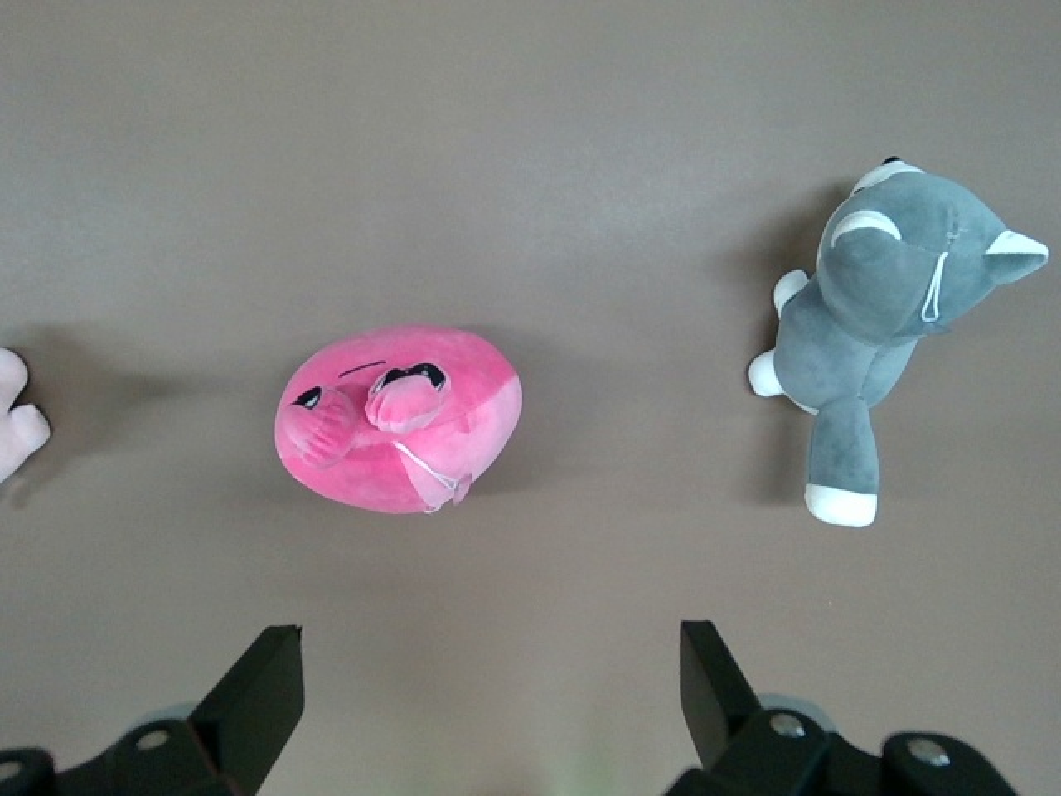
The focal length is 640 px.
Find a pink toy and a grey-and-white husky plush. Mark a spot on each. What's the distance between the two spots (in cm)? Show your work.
Pink toy: pixel (398, 418), depth ≈ 38.5 cm
Grey-and-white husky plush: pixel (879, 315), depth ≈ 44.2 cm
Gap across the image ≈ 32.8 cm
Depth gap = 44.2 - 38.5 = 5.7 cm
Straight-line distance = √(gap across the image² + depth gap²) = √(32.8² + 5.7²) = 33.3 cm
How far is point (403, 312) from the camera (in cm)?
56.3
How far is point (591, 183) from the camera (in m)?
0.54
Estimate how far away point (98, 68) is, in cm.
52.0
